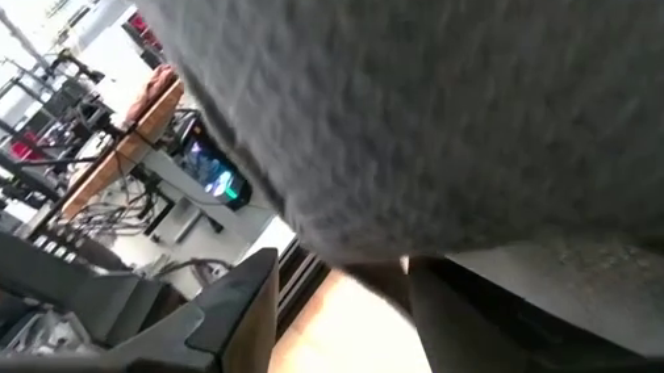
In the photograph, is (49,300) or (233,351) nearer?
(233,351)

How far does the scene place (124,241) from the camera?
286.3 centimetres

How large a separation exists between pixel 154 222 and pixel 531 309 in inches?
122.07

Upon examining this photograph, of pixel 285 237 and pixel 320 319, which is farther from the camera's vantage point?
pixel 285 237

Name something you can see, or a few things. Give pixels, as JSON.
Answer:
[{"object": "towel", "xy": [467, 104]}]

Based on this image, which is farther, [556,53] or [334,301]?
[334,301]

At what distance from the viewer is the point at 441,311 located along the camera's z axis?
0.301 ft

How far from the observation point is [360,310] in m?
0.391

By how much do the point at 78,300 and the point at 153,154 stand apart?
1.703 m

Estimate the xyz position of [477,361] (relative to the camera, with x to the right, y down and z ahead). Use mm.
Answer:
(26, 32, 78)

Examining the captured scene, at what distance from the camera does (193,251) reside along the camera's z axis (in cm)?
245.2

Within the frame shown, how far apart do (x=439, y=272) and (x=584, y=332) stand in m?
0.031

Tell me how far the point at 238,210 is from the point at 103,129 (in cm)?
86.3

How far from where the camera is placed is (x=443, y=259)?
95 mm

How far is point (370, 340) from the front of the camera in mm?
360

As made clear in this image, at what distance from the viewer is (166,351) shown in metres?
0.056

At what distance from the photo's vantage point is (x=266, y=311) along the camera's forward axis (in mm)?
86

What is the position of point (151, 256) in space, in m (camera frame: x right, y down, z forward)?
(-1.179, 0.459, 2.715)
